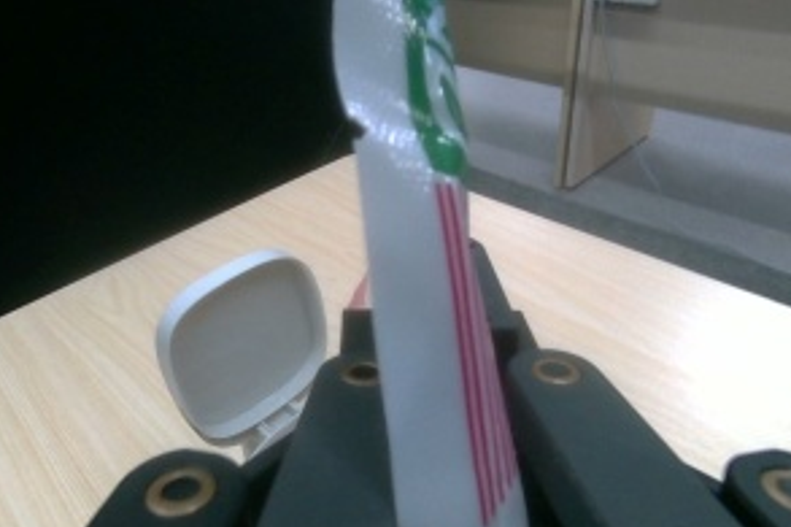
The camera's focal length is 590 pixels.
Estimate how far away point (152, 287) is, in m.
0.537
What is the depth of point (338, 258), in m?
0.554
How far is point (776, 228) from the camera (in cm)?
165.2
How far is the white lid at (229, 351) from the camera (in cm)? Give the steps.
Actual span ≈ 7.6 cm
Edge pixels: (171, 390), (317, 293)
Span in pixels = sqrt((317 - 171)^2 + (390 - 293)^2) = 175 px
Depth = focal length * actual span / span in pixels = 590 * 7.6 / 175 = 25.6 cm
